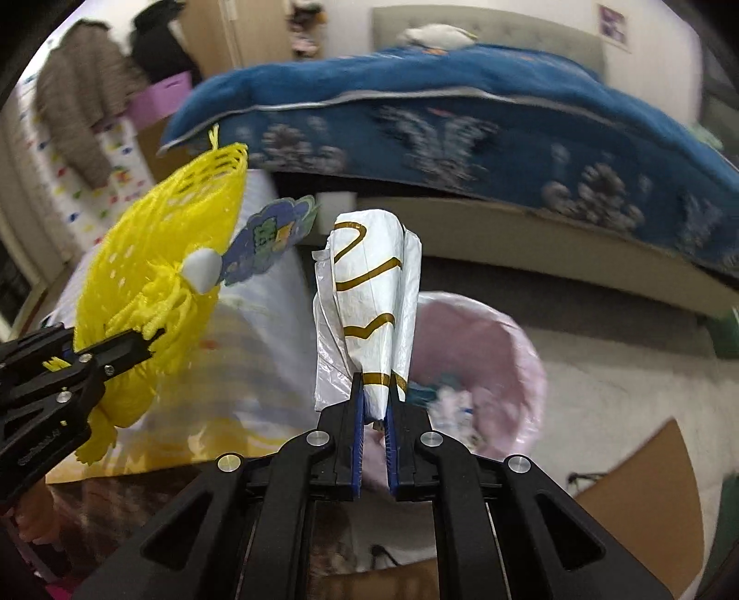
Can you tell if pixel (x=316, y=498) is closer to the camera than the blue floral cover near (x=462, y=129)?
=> yes
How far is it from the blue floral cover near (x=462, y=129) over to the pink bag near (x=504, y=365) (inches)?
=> 14.3 inches
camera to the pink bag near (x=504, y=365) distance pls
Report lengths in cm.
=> 35.2 centimetres
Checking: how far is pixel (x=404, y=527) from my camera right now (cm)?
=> 40.4 centimetres
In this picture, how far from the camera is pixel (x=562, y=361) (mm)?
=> 567 millimetres
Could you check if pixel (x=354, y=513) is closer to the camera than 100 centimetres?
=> yes
